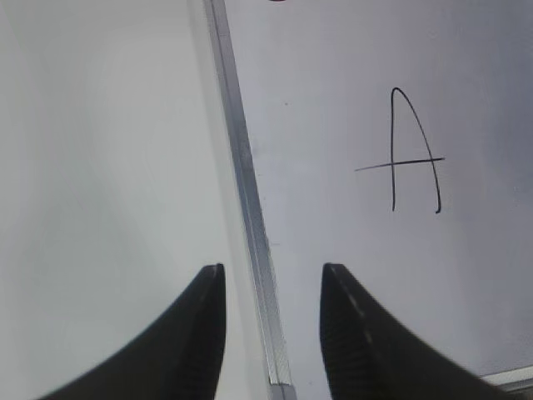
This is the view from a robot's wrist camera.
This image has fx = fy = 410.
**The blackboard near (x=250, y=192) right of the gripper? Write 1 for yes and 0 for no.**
0

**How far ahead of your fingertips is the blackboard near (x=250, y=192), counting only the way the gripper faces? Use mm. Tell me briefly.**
About 254 mm, forward only.

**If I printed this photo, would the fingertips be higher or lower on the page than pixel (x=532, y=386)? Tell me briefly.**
In the photo, the fingertips appear higher than pixel (x=532, y=386).

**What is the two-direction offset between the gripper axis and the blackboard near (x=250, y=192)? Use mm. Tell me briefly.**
You'd move 19 mm left and 70 mm down.

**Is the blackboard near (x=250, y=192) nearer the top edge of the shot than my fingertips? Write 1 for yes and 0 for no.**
1.

